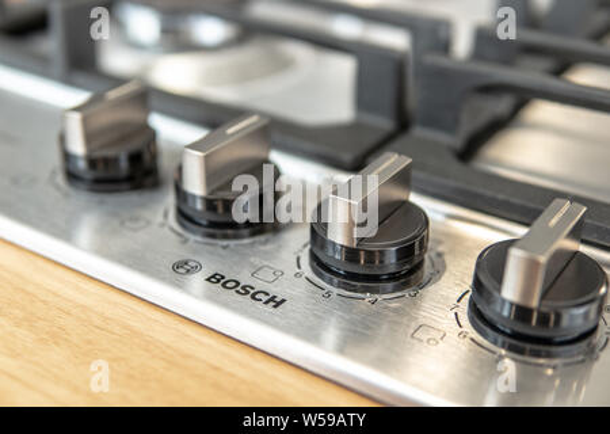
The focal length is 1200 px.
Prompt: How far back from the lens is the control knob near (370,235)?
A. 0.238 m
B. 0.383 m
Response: B.

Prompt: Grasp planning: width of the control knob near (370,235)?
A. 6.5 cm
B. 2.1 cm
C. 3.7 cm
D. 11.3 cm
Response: C.

